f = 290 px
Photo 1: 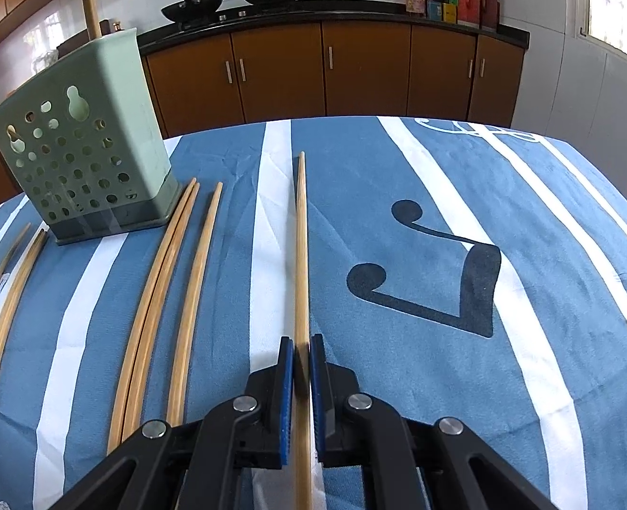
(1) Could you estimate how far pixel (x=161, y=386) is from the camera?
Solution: 116 mm.
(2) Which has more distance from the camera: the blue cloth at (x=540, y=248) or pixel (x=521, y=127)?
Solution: Pixel (x=521, y=127).
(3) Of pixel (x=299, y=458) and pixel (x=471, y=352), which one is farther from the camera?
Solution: Pixel (x=471, y=352).
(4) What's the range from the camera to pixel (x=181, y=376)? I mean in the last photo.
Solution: 116 mm.
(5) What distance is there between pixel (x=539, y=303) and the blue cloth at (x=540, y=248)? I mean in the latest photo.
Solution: 56 mm.
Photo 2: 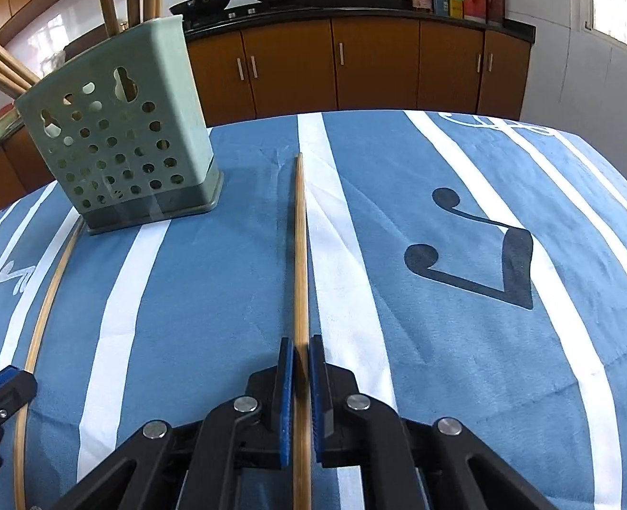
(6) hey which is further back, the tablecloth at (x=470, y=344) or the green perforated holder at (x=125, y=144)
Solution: The green perforated holder.
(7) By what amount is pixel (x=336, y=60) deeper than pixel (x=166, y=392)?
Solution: 981 mm.
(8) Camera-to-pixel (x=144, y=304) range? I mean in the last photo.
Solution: 153 mm.
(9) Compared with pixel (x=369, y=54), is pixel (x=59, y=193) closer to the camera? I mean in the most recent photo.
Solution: Yes.
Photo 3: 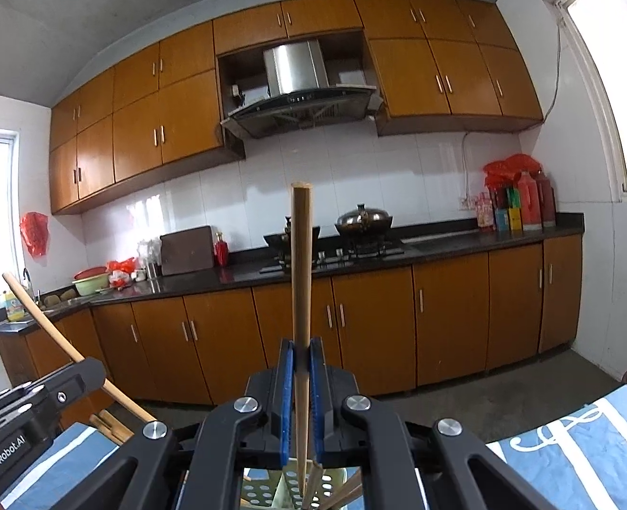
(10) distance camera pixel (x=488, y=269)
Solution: 1276 mm.
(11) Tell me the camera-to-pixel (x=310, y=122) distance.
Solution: 1707 mm.
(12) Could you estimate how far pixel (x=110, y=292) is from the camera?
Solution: 1626 mm.
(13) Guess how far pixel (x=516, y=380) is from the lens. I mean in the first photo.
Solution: 110 mm.
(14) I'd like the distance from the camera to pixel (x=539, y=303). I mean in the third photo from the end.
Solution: 139 mm.
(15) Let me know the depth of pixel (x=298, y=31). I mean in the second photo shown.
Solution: 976 mm.
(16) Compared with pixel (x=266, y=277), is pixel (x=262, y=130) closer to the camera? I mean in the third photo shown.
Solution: No.
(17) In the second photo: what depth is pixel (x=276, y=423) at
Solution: 71 mm.
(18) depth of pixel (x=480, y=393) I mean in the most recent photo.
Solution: 1246 mm.
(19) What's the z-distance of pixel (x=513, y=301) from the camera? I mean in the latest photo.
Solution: 1279 mm.
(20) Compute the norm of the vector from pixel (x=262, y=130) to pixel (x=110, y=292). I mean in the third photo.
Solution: 1465 mm.
